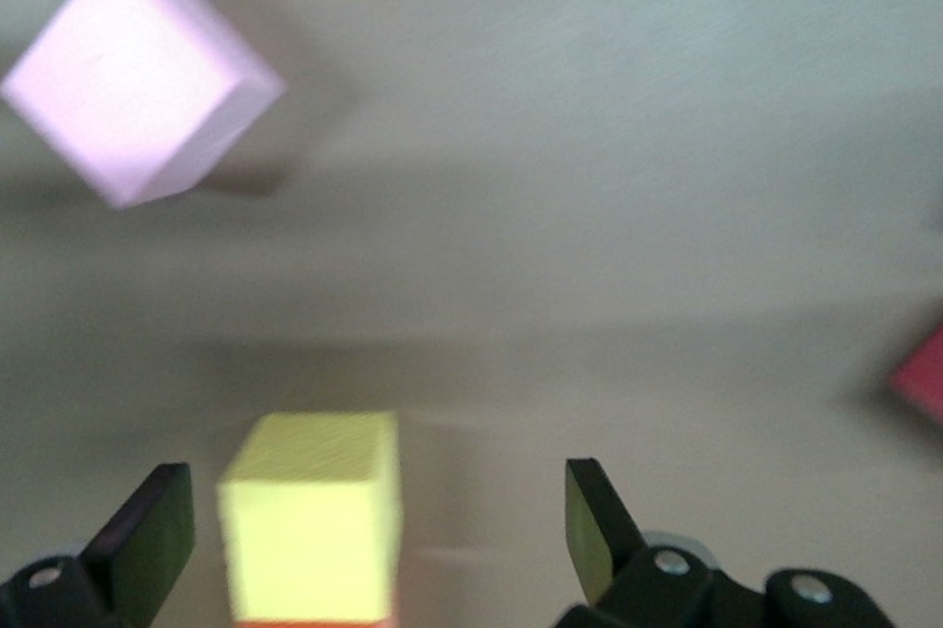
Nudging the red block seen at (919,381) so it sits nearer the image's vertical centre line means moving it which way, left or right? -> Left
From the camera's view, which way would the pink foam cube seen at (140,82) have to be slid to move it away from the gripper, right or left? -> Left
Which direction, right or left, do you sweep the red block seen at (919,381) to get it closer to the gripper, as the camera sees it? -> Left
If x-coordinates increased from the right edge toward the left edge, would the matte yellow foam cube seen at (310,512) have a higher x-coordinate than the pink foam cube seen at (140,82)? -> No
